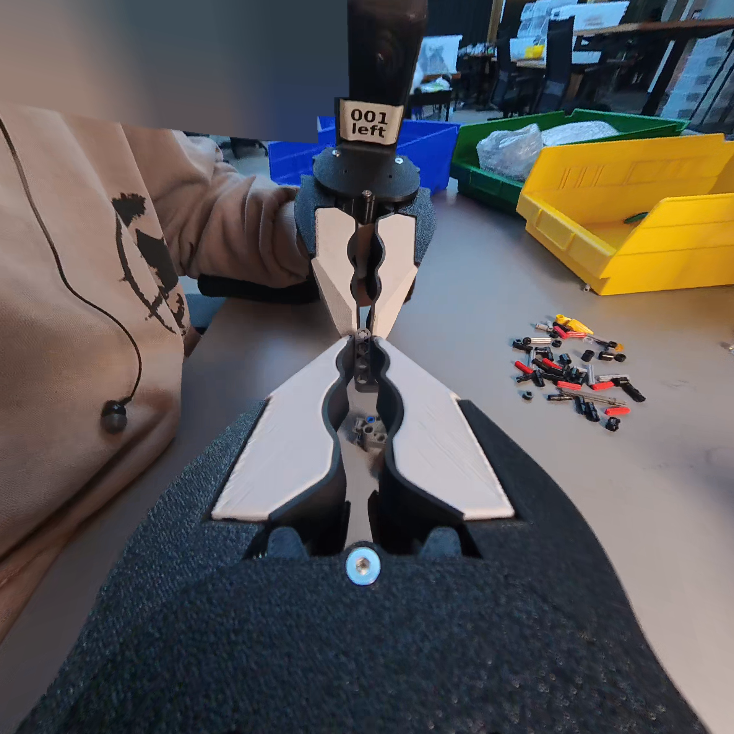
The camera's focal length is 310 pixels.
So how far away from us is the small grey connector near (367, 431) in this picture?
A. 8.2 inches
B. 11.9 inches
A.
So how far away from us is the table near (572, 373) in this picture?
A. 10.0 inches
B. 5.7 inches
A.
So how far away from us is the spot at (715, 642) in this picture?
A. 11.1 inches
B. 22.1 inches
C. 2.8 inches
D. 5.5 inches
D.
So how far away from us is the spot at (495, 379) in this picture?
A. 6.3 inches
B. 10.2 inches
B.
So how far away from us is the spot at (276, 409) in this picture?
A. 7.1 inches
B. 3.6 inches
B.
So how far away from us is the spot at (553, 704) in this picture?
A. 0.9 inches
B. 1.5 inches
B.
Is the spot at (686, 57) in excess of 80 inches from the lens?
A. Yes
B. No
A.
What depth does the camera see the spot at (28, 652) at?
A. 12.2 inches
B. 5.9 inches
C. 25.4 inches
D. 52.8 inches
B.
